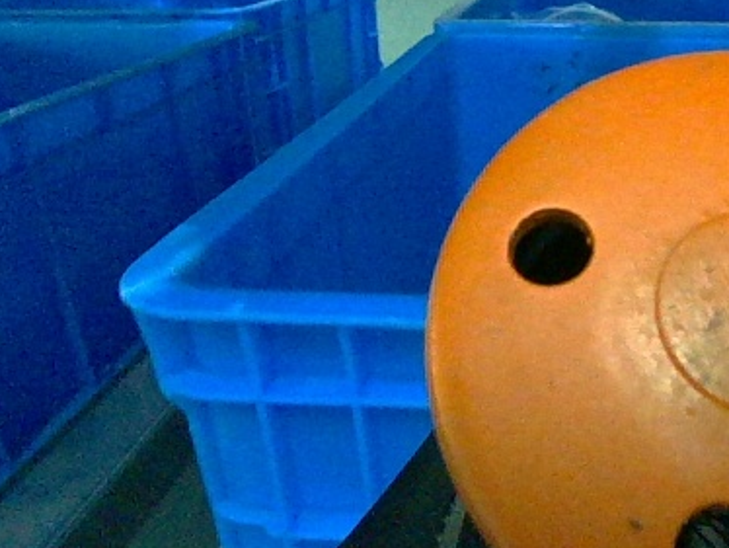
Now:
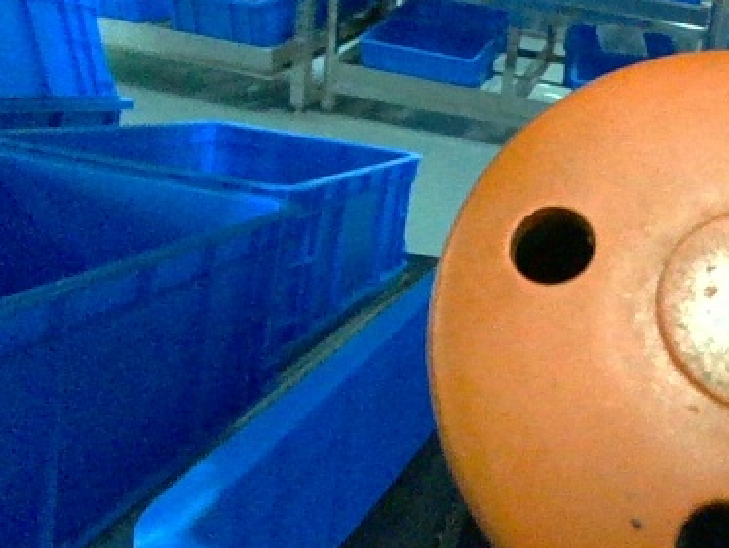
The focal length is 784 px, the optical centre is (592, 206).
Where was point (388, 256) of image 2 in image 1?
[367, 73]
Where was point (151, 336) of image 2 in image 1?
[129, 164]
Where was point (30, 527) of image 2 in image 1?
[62, 353]
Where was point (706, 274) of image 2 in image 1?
moved
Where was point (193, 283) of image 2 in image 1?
[160, 108]
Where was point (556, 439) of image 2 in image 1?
moved
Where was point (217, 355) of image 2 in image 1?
[207, 182]
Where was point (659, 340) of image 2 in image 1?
moved
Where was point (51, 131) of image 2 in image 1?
out of view
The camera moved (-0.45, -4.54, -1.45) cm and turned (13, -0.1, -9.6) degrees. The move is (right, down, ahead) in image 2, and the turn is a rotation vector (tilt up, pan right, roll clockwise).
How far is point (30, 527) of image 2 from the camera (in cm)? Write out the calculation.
Same point in image 1: (62, 353)
Lens distortion: small
With the camera's turn undone = (62, 353) rotated by (-13, 0.1, 9.6) degrees = (0, 448)
Shift in y = 448 - 527 = -79 px
Pixels from centre = 448 - 206 = 242 px
Depth = (focal length * move down - pixels from centre * move ahead) / shift = (784 * (-4.54) - 242 * (-1.45)) / (-79) = (-3559.36 - (-350.9)) / (-79) = -3208.46 / (-79) = 40.6 cm
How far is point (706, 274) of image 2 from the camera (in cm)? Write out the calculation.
Same point in image 1: it moved, so can't triangulate
Estimated depth ≈ 7.7 cm
